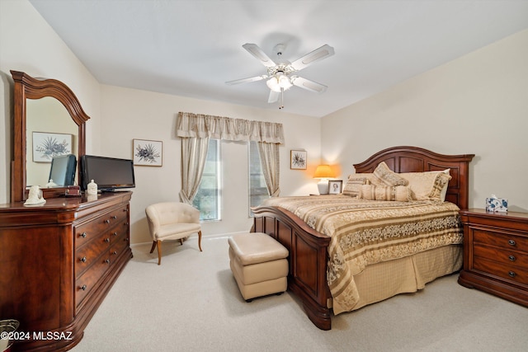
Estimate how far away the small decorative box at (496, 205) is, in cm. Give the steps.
Edge pixels: (485, 204), (508, 204)
Real span ≈ 24.6 cm
Span in the image = 508 − 485 = 23 px
Focal length ≈ 200 px
Depth = focal length × real span ÷ span in the image = 200 × 24.6 ÷ 23 = 213.9 cm
